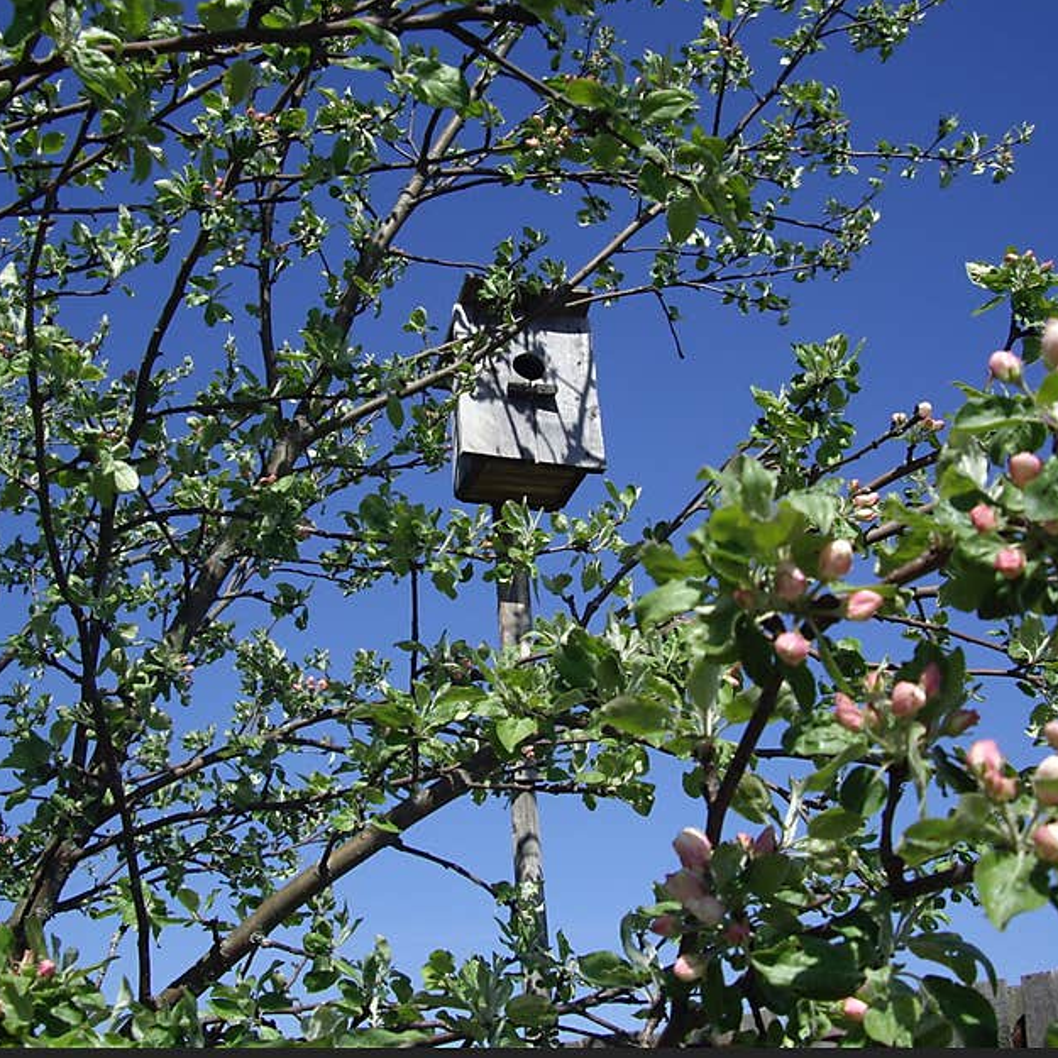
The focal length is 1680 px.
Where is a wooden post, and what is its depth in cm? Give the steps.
Pixel: (523, 796)
Endpoints: (496, 508), (534, 948)
Apparent size = √((534 - 496)² + (948 - 508)²) = 442 px
True size ≈ 64.3 cm
Depth = focal length · true size / apparent size = 1680 · 64.3 / 442 = 244.4 cm
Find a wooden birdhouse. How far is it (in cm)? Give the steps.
Pixel: (529, 408)
Endpoints: (520, 500), (539, 297)
Apparent size = √((539 - 520)² + (500 - 297)²) = 204 px
True size ≈ 31.3 cm
Depth = focal length · true size / apparent size = 1680 · 31.3 / 204 = 257.8 cm
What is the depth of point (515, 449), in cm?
249.6
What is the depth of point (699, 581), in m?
1.291
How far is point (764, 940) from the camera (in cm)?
133.8
